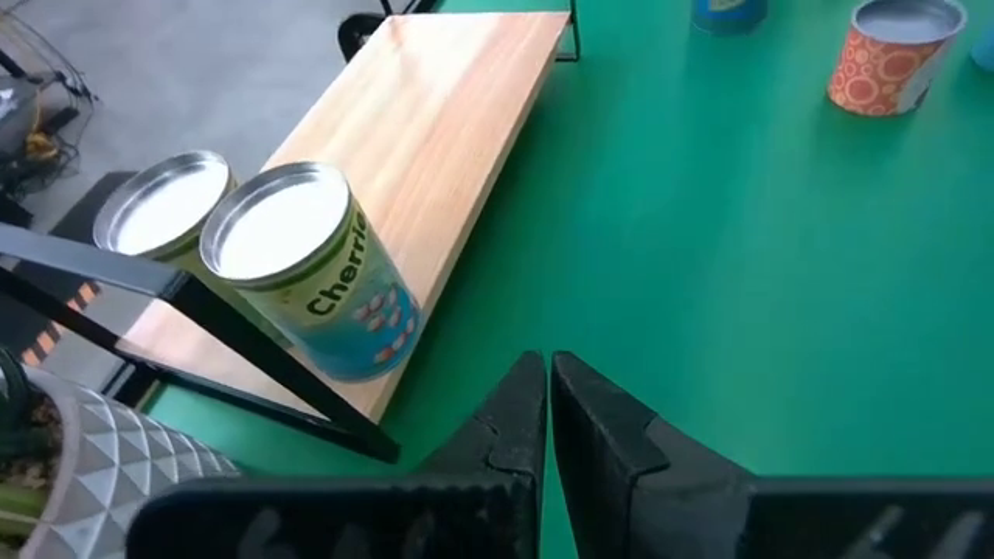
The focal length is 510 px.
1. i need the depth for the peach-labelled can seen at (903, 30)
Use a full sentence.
From the lens, the peach-labelled can seen at (903, 30) is about 0.338 meters away.
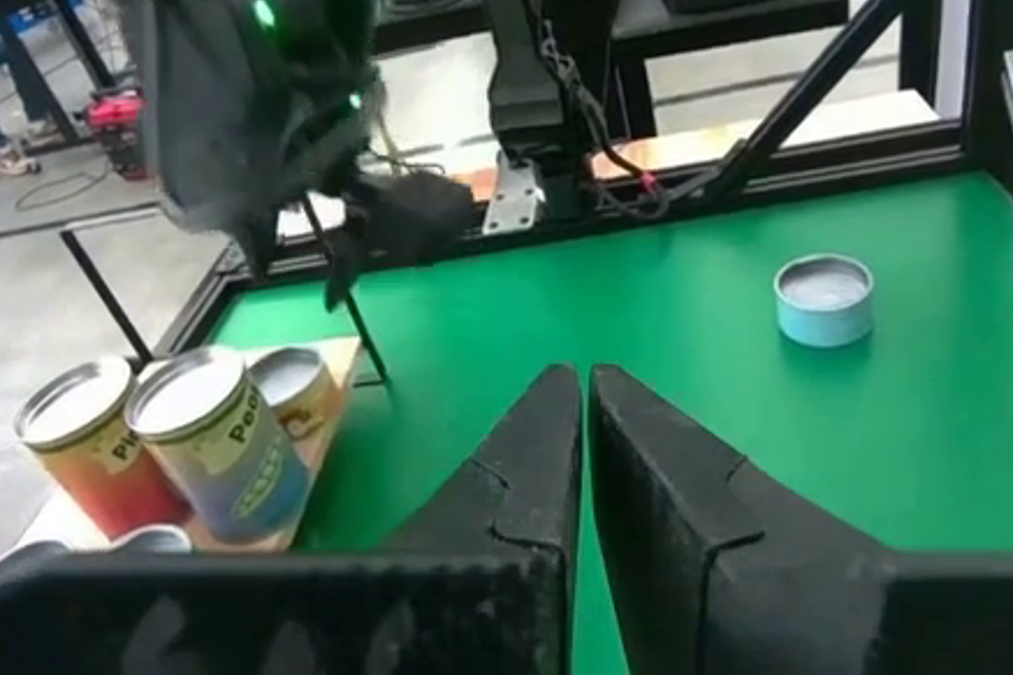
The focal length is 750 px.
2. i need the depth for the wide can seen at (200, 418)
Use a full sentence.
From the lens, the wide can seen at (200, 418) is about 0.387 meters away.
